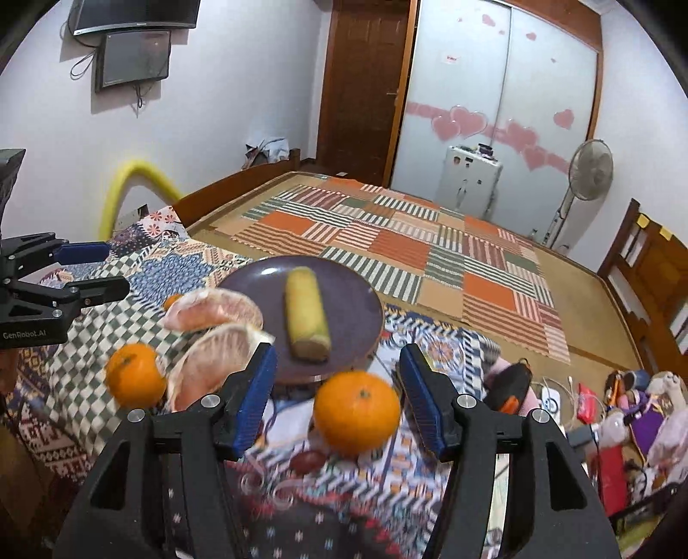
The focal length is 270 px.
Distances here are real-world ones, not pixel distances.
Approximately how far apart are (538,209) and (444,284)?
1.641 metres

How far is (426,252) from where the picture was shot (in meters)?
0.816

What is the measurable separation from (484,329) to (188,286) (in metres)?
0.625

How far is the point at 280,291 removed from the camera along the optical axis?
0.316 meters

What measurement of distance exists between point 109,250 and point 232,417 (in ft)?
2.241

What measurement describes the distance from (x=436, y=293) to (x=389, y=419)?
546mm

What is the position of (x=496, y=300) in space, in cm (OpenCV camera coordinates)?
(46.1, 4.4, 66.4)

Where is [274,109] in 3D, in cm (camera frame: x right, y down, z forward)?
(-51.4, -147.9, 184.7)

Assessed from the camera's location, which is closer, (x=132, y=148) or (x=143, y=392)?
(x=143, y=392)

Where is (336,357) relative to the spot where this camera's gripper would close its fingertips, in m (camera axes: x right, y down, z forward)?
(-0.001, 0.030, 0.114)

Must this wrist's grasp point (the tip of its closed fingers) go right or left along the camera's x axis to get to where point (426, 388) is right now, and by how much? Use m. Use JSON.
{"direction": "right", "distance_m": 0.030}

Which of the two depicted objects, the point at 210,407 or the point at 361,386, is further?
the point at 361,386

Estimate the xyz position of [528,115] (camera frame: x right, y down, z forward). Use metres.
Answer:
(1.374, -1.216, 1.226)

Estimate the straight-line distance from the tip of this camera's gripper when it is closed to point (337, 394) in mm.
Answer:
64

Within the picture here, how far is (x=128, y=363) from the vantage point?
6.56 inches

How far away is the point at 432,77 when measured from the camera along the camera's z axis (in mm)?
1395

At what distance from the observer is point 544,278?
0.809 meters

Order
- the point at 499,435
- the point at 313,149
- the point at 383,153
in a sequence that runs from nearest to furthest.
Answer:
the point at 499,435
the point at 383,153
the point at 313,149

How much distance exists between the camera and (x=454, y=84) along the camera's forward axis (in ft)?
4.464

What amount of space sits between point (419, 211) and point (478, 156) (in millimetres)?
749

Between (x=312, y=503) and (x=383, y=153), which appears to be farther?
(x=383, y=153)

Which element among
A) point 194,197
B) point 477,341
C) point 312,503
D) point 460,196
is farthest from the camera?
point 460,196

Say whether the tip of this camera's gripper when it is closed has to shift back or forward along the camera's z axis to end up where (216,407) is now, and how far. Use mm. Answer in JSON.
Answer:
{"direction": "back", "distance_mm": 62}

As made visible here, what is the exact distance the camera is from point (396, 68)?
5.978ft

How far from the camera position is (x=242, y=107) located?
1.507 m

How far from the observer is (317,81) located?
2161 millimetres

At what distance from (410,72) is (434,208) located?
48.90 inches
